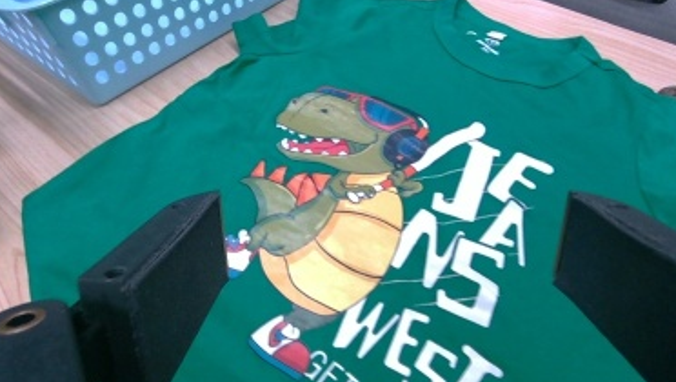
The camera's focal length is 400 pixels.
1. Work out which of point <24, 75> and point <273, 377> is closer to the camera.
Point <273, 377> sits closer.
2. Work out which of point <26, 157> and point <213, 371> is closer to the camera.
Point <213, 371> sits closer.
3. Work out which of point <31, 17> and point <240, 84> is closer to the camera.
Point <31, 17> sits closer.
